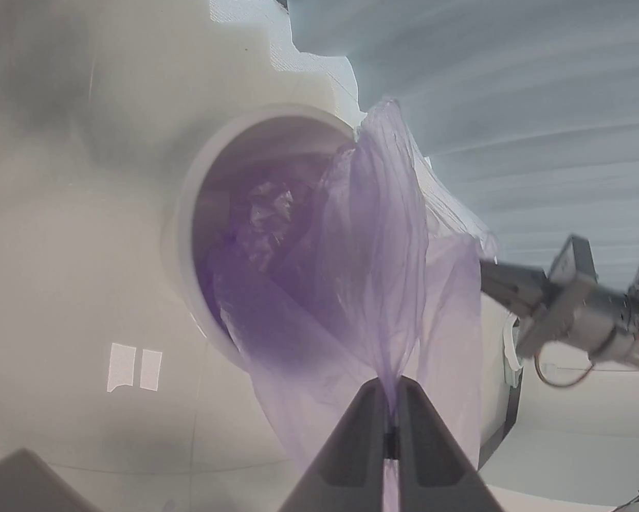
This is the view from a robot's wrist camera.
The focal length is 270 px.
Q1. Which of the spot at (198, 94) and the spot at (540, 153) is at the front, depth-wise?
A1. Of the spot at (540, 153) and the spot at (198, 94), the one nearer the lens is the spot at (198, 94).

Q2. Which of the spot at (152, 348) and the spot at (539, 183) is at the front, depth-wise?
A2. Of the spot at (539, 183) and the spot at (152, 348), the one nearer the lens is the spot at (152, 348).

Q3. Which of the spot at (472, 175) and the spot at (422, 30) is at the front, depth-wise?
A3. Of the spot at (422, 30) and the spot at (472, 175), the one nearer the lens is the spot at (422, 30).

